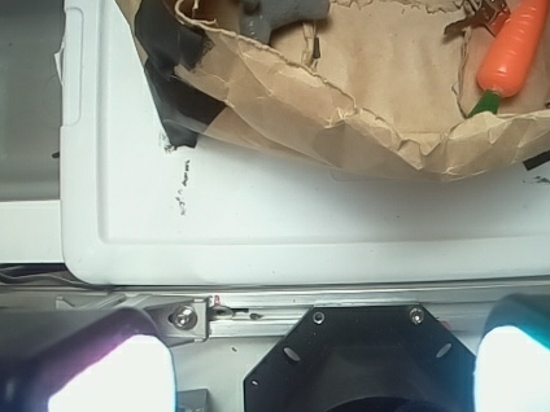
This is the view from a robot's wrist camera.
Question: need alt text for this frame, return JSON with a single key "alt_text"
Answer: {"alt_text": "Wrist camera view of a torn-edged cardboard container holding a few items, resting on a white plastic surface, with gripper parts along the bottom"}

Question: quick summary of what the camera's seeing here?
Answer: A brown container with ragged edges and black tape sits on a white plastic surface, holding an orange toy-like carrot and a dark grey object, with a metal rail and dark gripper parts below.

Question: distance between the carrot near x=514, y=33 and the white lid near x=370, y=218? I need it in mm.
Answer: 149 millimeters

Question: Distance of the white lid near x=370, y=218 from the lens? I need it in mm.
Answer: 277 millimeters

Question: For this image, is the carrot near x=514, y=33 less than 200 millimeters away from the camera?
Answer: no

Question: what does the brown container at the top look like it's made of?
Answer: Cardboard or heavy brown paper

